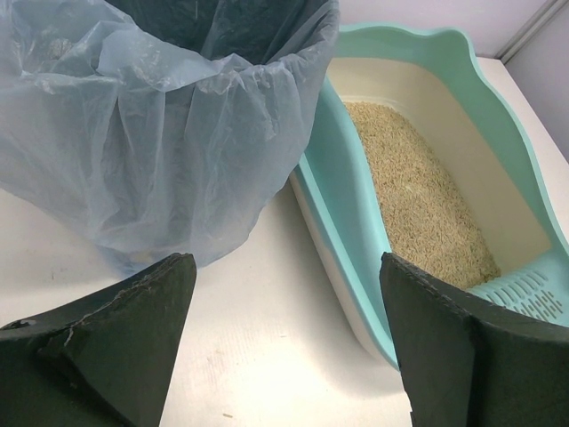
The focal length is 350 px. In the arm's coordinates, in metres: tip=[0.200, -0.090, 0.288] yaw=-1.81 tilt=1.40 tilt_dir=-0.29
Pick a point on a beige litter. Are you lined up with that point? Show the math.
Beige litter: pixel (433, 231)
Where the gripper would land if it went straight down: (212, 351)
Error right in the picture ≈ 0.303 m
Error up in the picture ≈ 0.183 m
Picture right, in the arm's axes = (cos(yaw), sin(yaw)) = (cos(-1.81), sin(-1.81)) = (-0.237, -0.972)
Picture up, in the arm's axes = (-sin(yaw), cos(yaw)) = (0.972, -0.237)
Move = error right * picture right + error up * picture up = 0.303 * (-0.237, -0.972) + 0.183 * (0.972, -0.237) = (0.106, -0.338) m
New position = tip + move = (0.200, -0.090) + (0.106, -0.338) = (0.306, -0.428) m
Length of the move = sqrt(0.106^2 + (-0.338)^2) = 0.354 m
Lined up (within 0.02 m)? 0.354 >= 0.02, so no
